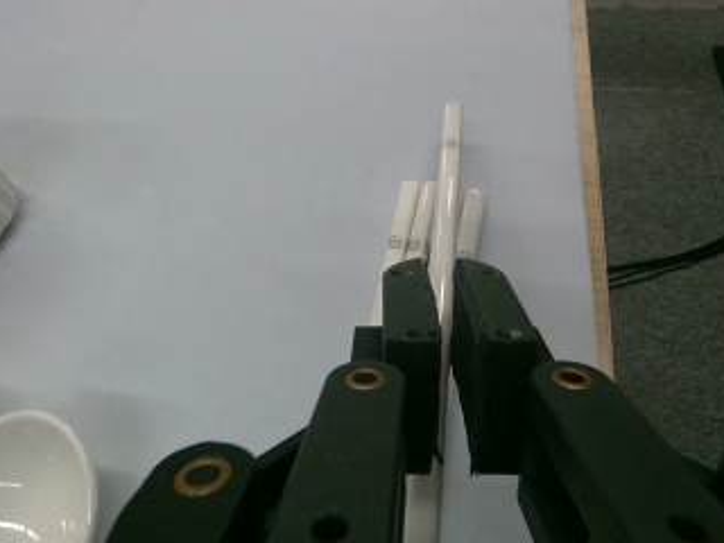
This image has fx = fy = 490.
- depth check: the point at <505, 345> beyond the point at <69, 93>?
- no
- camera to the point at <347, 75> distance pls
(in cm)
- 24.0 cm
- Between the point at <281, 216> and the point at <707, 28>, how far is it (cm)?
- 163.5 cm
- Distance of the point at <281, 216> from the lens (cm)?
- 19.5 cm
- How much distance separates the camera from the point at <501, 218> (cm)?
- 17.7 cm
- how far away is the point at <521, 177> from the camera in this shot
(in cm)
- 18.7 cm
